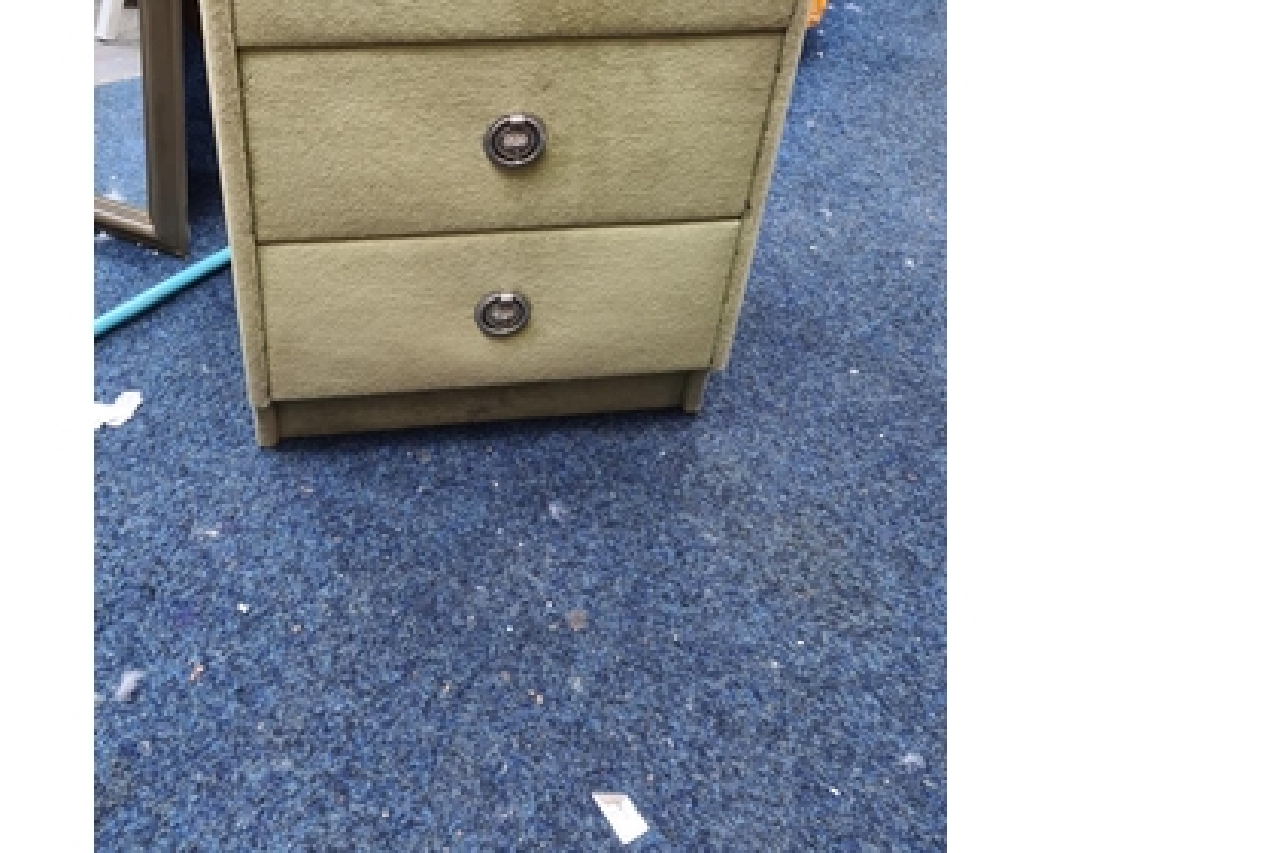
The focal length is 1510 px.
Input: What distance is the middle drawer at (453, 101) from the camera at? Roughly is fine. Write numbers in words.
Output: one hundred six centimetres
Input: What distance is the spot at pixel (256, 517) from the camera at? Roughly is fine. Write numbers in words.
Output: one hundred eighteen centimetres
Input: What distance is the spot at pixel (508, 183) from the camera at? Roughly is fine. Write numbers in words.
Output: one hundred ten centimetres
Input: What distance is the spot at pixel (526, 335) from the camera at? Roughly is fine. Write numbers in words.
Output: one hundred nineteen centimetres
